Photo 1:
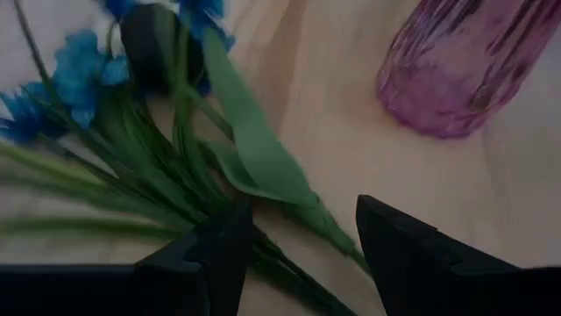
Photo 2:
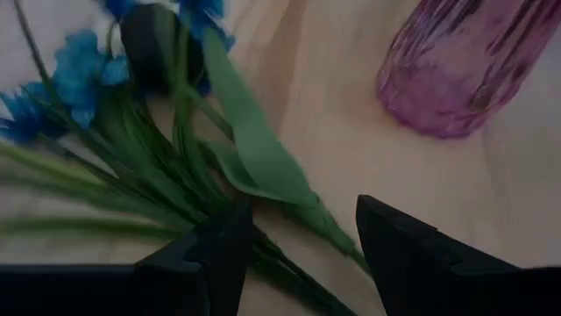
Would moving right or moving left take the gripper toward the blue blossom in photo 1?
left
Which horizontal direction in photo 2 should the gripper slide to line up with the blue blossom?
left
